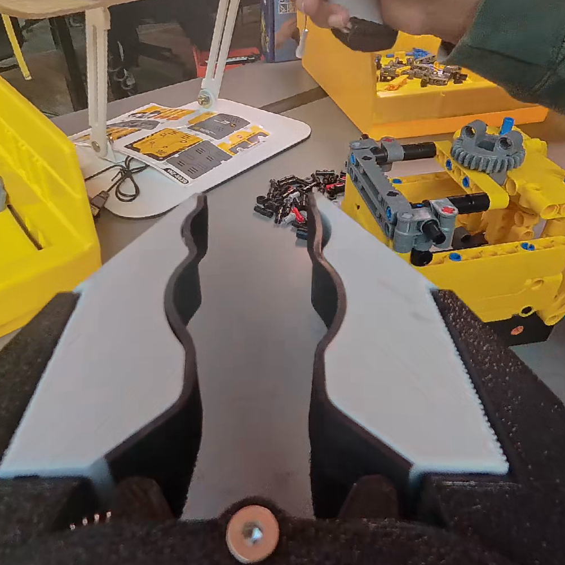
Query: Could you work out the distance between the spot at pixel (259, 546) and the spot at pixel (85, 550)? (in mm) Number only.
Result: 19
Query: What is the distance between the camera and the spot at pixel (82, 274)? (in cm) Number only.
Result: 24.6
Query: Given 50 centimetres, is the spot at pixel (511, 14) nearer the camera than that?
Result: Yes.
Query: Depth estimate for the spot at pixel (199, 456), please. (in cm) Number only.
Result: 20.4
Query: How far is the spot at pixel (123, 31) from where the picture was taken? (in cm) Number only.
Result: 205.3
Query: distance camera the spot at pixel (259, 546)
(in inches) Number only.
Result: 2.2
